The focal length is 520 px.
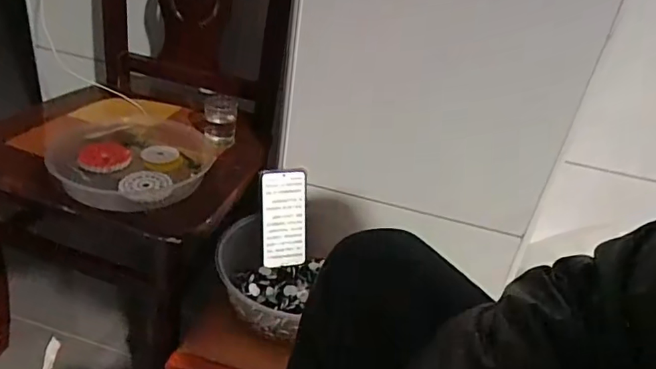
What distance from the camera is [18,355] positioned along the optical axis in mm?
938

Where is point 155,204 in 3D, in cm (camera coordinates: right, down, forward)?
(-23.2, 2.6, 69.2)

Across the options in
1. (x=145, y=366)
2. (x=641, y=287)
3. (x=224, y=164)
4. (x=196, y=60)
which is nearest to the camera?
(x=641, y=287)

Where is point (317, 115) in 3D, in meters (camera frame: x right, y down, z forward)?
(-0.016, -0.101, 0.765)

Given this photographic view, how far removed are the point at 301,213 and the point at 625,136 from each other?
584mm

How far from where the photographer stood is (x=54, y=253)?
0.809 meters

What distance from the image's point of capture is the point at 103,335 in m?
1.016

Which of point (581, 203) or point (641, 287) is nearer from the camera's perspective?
point (641, 287)

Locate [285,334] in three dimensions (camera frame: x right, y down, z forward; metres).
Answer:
(-0.058, 0.202, 0.700)

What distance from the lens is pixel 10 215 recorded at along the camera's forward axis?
764mm

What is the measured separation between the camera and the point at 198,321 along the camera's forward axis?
0.885 metres

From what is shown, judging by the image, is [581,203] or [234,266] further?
[581,203]

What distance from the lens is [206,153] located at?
0.844 m

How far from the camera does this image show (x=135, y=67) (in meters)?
1.021

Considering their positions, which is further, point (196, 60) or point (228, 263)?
point (196, 60)

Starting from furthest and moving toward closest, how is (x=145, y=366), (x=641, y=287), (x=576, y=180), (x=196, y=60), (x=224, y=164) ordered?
(x=576, y=180), (x=196, y=60), (x=145, y=366), (x=224, y=164), (x=641, y=287)

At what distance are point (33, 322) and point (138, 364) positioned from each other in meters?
0.283

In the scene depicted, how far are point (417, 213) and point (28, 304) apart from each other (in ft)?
2.544

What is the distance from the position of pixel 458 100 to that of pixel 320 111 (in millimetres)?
219

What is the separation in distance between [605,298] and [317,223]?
532 millimetres

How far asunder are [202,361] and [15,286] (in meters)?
0.554

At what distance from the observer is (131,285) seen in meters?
0.835

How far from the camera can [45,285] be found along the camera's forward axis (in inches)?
39.66
